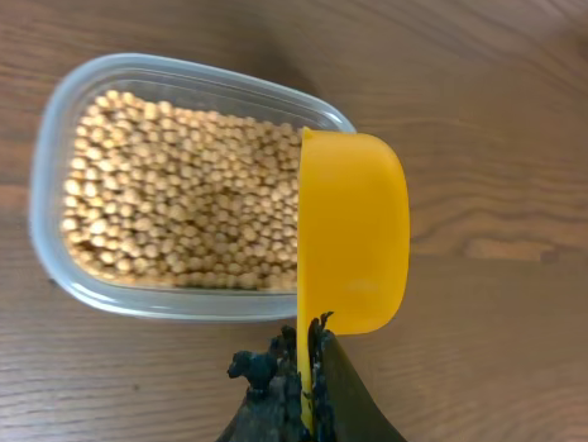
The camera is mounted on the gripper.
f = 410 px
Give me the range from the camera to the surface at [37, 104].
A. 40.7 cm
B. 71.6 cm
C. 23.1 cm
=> C.
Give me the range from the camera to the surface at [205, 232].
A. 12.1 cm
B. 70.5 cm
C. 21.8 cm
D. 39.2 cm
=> C.
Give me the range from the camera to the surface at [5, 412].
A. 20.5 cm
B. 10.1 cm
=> A.
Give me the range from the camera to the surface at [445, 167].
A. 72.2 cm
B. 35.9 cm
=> B.
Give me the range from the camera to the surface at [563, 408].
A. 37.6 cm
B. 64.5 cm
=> A.
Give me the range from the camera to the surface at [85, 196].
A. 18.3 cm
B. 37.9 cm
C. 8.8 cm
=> A.
